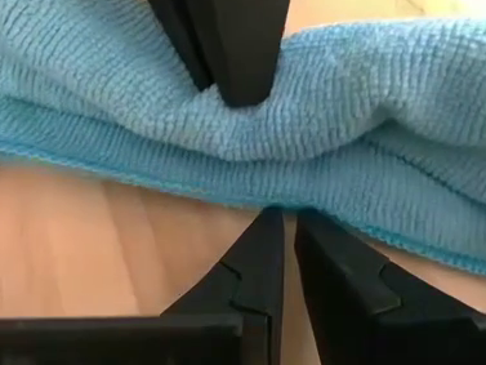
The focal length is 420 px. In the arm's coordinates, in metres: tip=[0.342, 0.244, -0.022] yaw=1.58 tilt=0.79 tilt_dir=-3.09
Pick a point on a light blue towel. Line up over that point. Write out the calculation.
Light blue towel: at (471, 134)
Spot straight below the gripper: (301, 226)
Gap right in the image ≈ 0.036 m
Gap up in the image ≈ 0.014 m
Image right, in the arm's axes = (cos(yaw), sin(yaw)) = (cos(1.58), sin(1.58)) = (-0.009, 1.000)
Image up, in the arm's axes = (-sin(yaw), cos(yaw)) = (-1.000, -0.009)
Move = gap right · image right + gap up · image up = 0.036 · (-0.009, 1.000) + 0.014 · (-1.000, -0.009) = (-0.014, 0.036) m
Target = tip + move = (0.342, 0.244) + (-0.014, 0.036) = (0.328, 0.280) m
Length of the move = √((-0.014)² + 0.036²) = 0.039 m
Lined up already (within 0.02 m)? 0.039 ≥ 0.02, so no
